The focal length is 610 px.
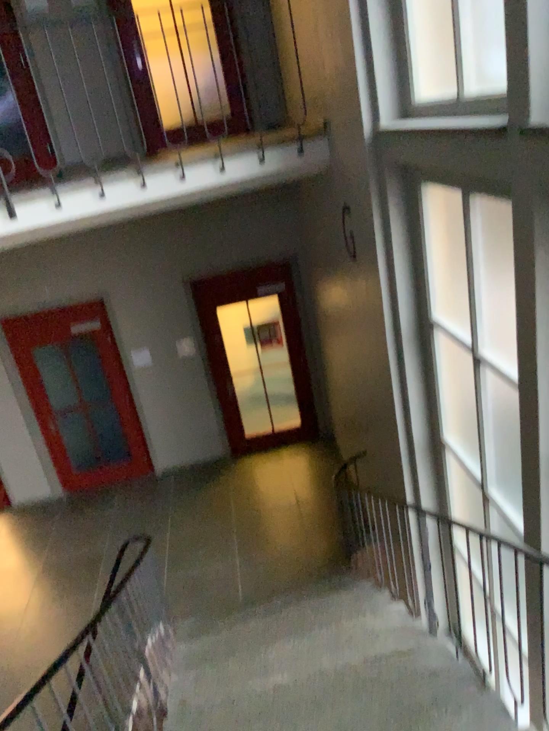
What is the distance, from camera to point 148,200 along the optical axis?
13.7 ft

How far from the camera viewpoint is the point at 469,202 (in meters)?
2.82

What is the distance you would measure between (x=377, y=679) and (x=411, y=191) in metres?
2.63

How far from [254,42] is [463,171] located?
2.24 metres

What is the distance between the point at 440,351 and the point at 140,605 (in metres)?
2.52

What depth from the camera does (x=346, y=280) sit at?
4.57m

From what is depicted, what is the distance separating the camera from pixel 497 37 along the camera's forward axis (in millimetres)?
2352

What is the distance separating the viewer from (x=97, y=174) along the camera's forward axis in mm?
3986

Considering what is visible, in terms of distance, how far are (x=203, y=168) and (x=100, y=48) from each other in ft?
3.18

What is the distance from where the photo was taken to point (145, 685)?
9.90ft

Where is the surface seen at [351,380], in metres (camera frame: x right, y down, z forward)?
(0.64, 0.18, 4.99)

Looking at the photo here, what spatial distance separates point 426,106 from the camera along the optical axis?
3.06 meters

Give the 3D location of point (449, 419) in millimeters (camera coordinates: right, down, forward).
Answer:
(1171, 415, 4059)

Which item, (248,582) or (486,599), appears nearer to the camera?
(486,599)

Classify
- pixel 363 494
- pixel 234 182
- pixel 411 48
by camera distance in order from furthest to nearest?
1. pixel 363 494
2. pixel 234 182
3. pixel 411 48

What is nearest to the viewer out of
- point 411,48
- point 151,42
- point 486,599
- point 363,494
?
point 486,599

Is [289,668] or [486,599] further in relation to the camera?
[289,668]

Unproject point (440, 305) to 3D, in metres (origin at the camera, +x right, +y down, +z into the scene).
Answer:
(1.01, -0.32, 3.69)

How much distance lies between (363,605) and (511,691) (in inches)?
66.5

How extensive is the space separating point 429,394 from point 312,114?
214 centimetres

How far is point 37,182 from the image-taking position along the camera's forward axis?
3.81 m

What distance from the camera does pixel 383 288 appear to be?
388cm

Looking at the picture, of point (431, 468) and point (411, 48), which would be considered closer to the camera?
point (411, 48)
